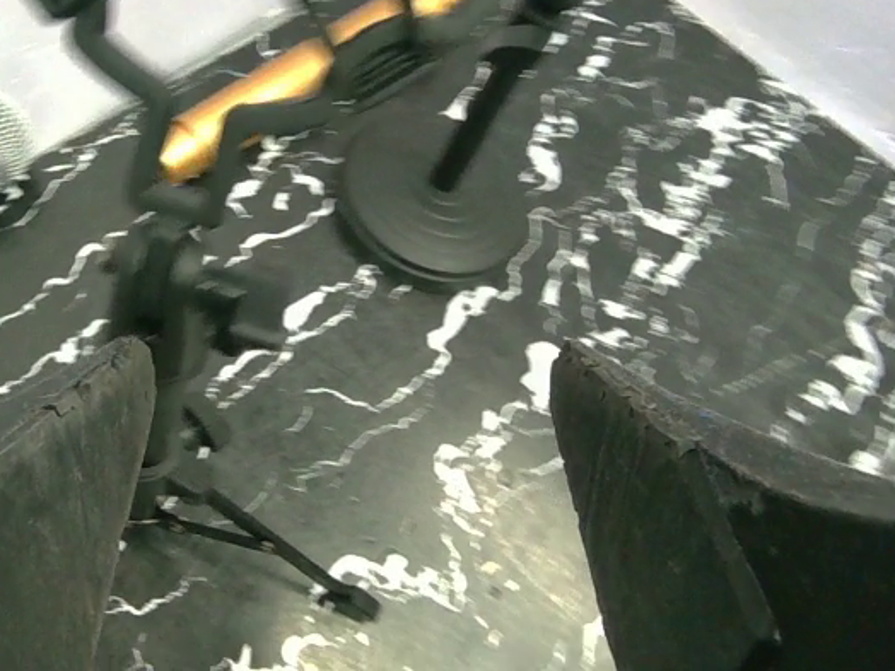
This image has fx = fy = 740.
How far is the gold microphone at x=291, y=74 from me, looking through this camera?
It's roughly 0.395 m from the lens.

teleop check: sideways distance from claw to the gold microphone at x=291, y=74?
Maybe 0.035 m to the left.

